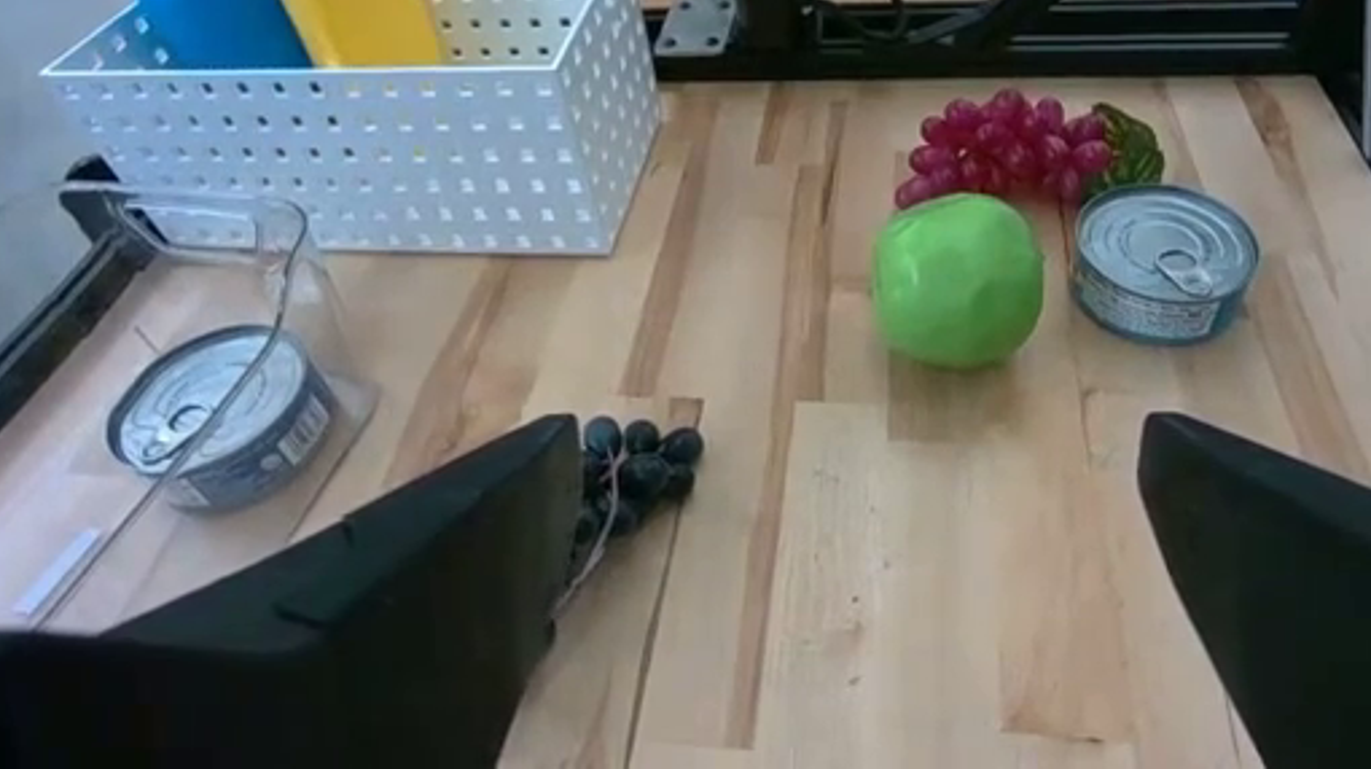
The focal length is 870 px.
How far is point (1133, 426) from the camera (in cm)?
39.0
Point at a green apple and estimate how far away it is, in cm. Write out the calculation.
Position in the image: (955, 280)
Opposite edges: (958, 194), (958, 367)
Size in the image = 367 - 194 = 173 px
Real size ≈ 7.7 cm
Depth = focal length · real size / size in the image = 870 · 7.7 / 173 = 38.7 cm
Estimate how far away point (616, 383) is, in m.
0.432
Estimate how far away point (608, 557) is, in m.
0.364
